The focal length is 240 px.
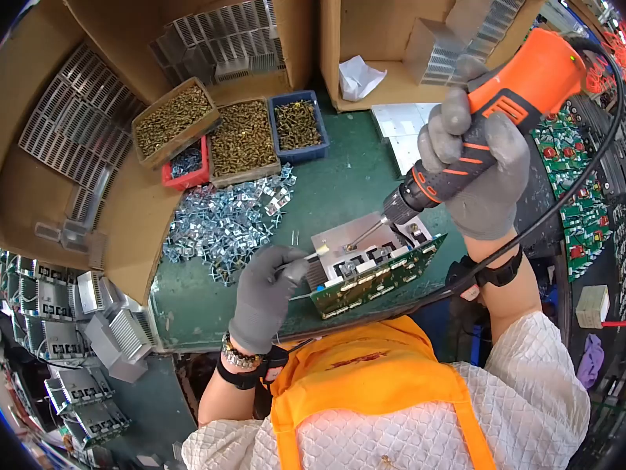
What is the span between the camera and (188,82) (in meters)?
0.38

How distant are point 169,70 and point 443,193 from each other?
1.918 ft

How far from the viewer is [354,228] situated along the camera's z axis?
32.8 cm

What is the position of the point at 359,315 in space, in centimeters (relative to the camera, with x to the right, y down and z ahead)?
(8.1, 14.2, 40.2)

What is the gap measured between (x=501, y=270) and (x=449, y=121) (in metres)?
0.18

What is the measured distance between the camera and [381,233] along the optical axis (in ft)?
1.04

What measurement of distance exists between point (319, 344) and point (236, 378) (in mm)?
226

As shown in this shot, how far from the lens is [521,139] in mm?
95

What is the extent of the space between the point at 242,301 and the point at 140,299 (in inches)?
12.08

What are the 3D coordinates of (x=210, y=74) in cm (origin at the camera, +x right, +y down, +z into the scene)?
(-25.3, -38.7, 45.2)

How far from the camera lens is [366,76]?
0.46m

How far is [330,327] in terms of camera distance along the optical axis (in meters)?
0.40

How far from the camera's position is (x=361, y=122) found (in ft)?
1.54

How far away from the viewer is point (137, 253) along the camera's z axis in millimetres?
471

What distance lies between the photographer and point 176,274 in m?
0.41

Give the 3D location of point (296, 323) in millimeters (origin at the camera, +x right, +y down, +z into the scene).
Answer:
(-29, 156, 403)

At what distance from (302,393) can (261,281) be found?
0.14 meters
